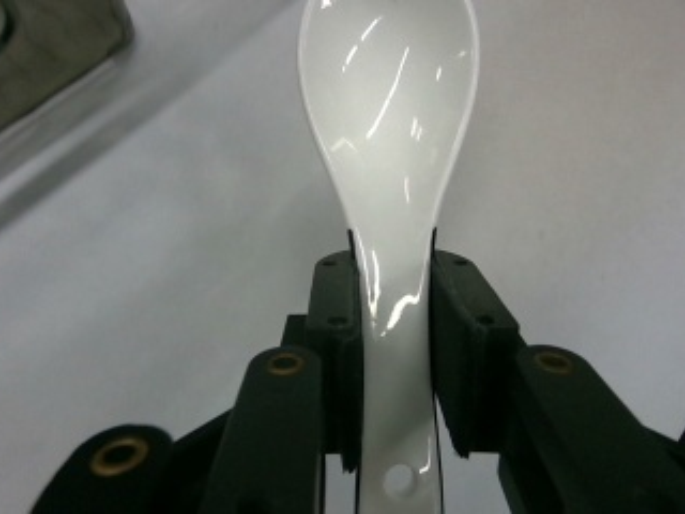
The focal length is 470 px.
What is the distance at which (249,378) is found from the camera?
6.7 centimetres

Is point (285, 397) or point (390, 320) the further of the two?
point (390, 320)

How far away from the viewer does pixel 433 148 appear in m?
0.09

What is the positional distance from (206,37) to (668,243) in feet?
0.66

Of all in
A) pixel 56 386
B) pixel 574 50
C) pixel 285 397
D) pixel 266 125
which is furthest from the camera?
pixel 574 50

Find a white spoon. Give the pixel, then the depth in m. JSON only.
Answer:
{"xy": [390, 161], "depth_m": 0.087}

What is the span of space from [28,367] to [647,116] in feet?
0.83

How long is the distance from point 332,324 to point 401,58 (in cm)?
5.1

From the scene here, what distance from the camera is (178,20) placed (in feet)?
0.56

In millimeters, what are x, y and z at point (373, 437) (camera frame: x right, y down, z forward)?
(6, 36, 92)

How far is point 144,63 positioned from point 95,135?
0.03m

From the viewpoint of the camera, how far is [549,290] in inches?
6.81

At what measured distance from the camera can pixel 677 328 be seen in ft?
0.59

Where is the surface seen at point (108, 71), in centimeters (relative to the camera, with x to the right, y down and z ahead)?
(-8.1, -6.4, 16.2)

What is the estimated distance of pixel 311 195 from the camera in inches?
6.51

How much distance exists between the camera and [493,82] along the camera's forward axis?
0.622 ft

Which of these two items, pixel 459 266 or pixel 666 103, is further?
pixel 666 103

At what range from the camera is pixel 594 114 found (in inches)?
7.67
